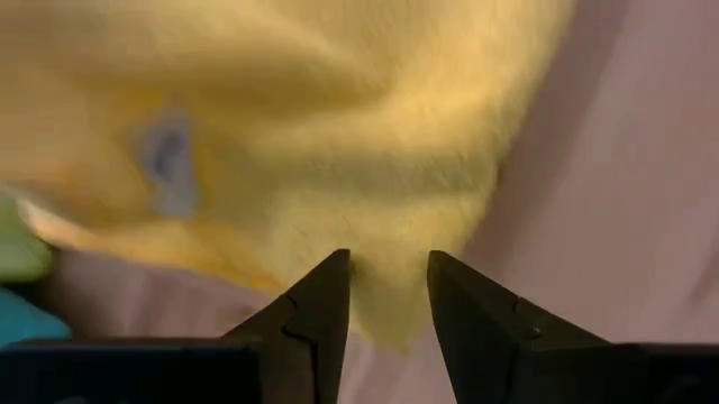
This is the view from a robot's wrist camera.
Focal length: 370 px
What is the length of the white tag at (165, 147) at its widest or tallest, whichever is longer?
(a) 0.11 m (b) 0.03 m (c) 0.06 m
(b)
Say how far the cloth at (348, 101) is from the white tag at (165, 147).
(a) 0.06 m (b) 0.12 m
(a)
